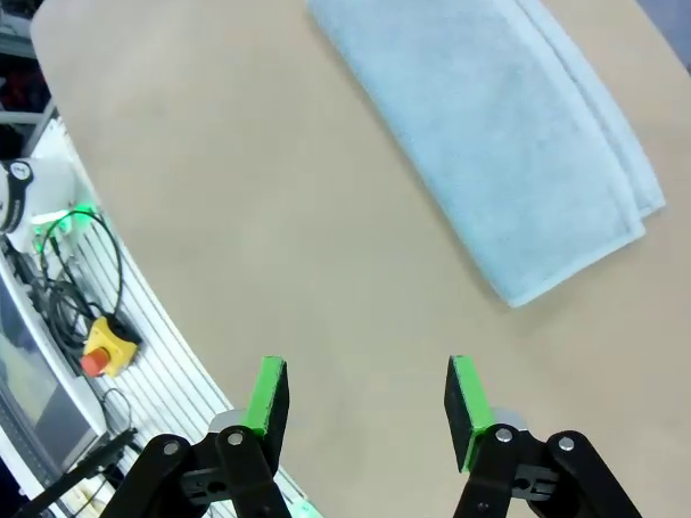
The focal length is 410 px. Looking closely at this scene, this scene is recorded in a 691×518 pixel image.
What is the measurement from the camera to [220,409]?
2.030 ft

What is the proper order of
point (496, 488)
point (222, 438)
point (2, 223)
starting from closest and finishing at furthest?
1. point (496, 488)
2. point (222, 438)
3. point (2, 223)

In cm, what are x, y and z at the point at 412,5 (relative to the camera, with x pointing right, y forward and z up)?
(6.0, 32.3, 23.2)

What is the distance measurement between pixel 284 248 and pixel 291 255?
0.41 inches

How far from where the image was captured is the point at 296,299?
15.61 inches

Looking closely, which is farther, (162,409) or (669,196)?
(162,409)

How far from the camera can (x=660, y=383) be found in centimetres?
30.9

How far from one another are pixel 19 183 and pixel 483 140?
0.67 meters

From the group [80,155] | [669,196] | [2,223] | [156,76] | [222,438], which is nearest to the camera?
[222,438]

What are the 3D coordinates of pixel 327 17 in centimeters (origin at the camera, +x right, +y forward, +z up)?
(-1.8, 34.5, 22.9)

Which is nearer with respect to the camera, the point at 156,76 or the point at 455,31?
the point at 455,31

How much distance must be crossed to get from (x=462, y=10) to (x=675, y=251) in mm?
292

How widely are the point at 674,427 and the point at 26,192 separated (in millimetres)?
939

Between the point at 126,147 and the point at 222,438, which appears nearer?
the point at 222,438

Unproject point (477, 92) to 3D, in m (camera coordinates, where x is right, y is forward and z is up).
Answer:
(0.112, 0.323, 0.143)

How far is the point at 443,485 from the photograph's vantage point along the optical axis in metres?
0.39

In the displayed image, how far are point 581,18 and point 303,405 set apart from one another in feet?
1.55

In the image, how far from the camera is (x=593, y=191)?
30.8 cm

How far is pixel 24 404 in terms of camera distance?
2.313 feet

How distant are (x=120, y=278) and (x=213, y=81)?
15.99 inches

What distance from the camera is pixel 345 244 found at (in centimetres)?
37.5

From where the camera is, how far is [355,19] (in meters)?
0.34

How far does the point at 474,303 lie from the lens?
1.154 ft
